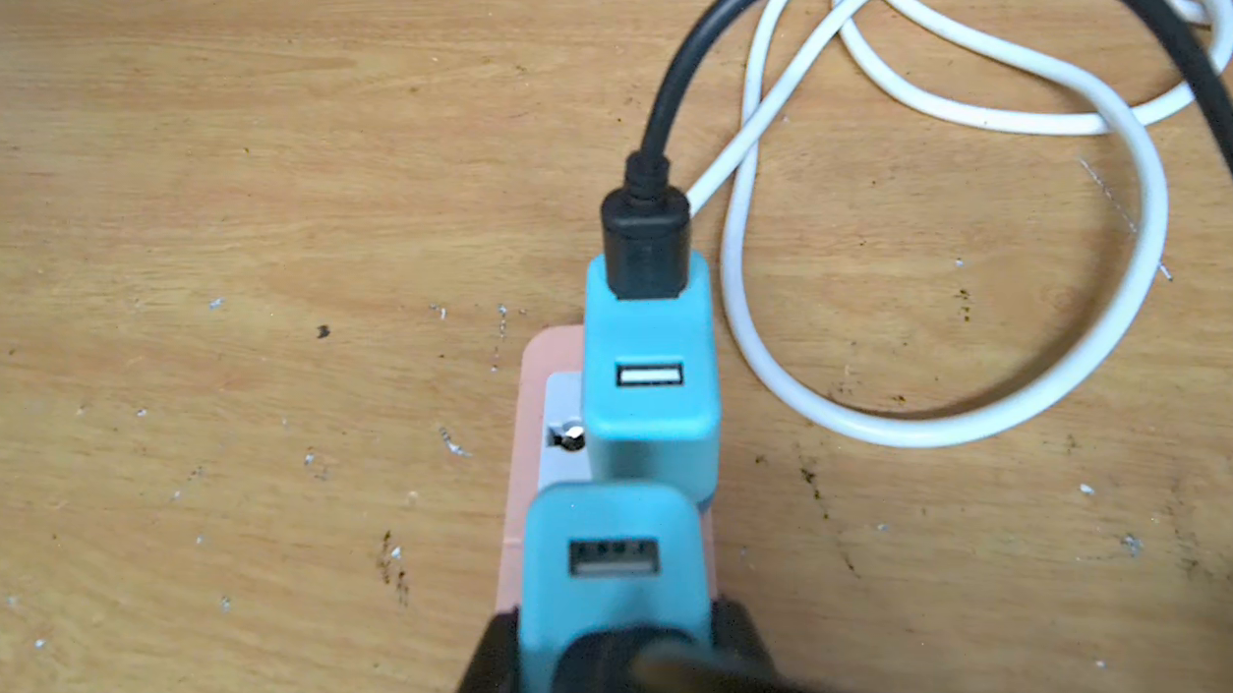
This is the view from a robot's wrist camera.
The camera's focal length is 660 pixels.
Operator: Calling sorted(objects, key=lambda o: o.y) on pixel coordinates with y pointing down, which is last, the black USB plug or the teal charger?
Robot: the teal charger
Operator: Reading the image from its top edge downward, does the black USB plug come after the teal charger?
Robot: no
